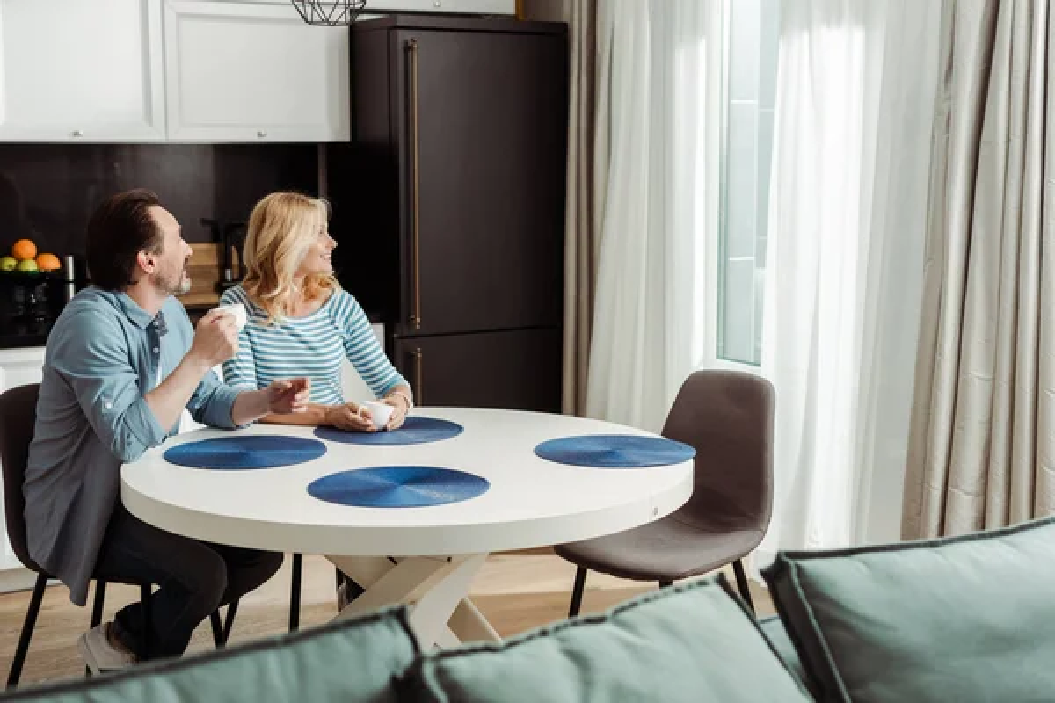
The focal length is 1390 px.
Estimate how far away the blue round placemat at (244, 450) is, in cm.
296.9
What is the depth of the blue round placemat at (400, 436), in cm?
316.8
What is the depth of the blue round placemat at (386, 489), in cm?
268.2
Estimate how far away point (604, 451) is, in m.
3.010
